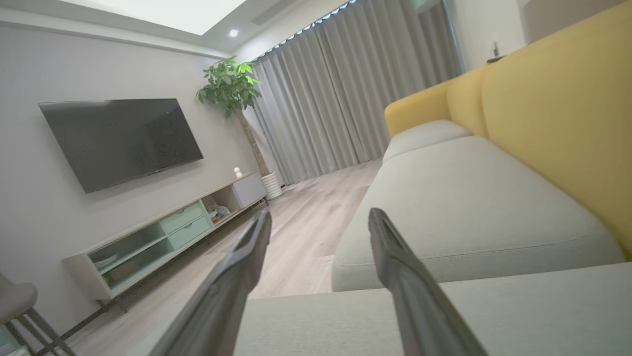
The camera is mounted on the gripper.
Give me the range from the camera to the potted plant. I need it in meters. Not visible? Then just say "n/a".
2.97
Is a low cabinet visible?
yes
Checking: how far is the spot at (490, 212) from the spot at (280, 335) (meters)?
0.48
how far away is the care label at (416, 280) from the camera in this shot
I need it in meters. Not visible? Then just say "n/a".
n/a
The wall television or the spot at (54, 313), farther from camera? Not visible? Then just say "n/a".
wall television
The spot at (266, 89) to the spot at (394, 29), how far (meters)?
1.94
